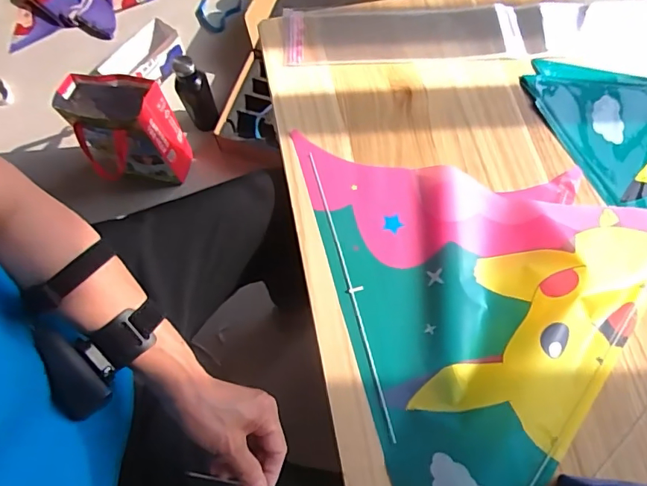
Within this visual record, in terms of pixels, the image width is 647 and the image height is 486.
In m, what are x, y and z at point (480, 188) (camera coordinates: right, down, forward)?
(0.189, -0.066, 0.578)

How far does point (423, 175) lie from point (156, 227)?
1.086ft

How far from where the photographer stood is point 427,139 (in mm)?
628

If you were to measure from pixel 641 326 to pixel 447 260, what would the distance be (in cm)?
22.2

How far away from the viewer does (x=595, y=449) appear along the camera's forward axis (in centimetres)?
49.6

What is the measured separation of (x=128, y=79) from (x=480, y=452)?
36.54 inches

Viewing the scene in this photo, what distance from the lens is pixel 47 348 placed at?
376 mm

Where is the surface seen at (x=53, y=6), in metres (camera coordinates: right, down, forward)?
(-0.775, -0.679, 1.375)

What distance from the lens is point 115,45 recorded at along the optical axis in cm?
133.5

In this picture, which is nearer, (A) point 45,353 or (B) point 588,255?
(A) point 45,353

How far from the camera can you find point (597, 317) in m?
0.51

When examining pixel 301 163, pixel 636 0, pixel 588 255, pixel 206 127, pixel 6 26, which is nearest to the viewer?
pixel 588 255

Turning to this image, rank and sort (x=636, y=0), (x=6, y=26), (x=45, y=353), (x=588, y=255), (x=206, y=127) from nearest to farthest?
1. (x=45, y=353)
2. (x=588, y=255)
3. (x=636, y=0)
4. (x=206, y=127)
5. (x=6, y=26)

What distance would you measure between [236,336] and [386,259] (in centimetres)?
58.1

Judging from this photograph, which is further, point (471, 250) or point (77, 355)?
point (471, 250)

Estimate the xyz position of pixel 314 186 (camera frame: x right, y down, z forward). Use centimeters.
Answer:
(-1.2, -7.2, 61.6)

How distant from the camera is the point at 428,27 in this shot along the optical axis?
68.3cm

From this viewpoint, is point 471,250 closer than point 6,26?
Yes

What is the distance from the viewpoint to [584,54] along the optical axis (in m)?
0.77

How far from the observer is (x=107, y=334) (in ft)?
1.23

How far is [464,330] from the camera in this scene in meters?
0.53

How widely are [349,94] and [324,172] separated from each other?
0.13 metres

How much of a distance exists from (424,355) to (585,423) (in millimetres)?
178
